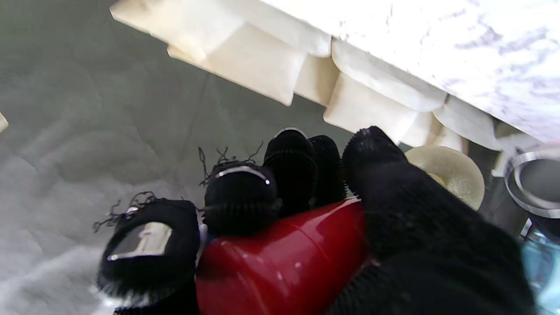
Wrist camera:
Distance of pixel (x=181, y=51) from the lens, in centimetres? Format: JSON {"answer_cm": 54.7}
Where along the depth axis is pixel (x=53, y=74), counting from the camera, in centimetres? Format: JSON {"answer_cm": 47.6}
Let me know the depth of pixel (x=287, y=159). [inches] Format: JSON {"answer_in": 4.4}
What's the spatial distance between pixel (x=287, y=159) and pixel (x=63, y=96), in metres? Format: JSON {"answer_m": 0.600}
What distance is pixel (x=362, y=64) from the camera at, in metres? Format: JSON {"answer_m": 0.692}
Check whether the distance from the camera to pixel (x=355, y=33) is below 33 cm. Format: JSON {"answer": false}
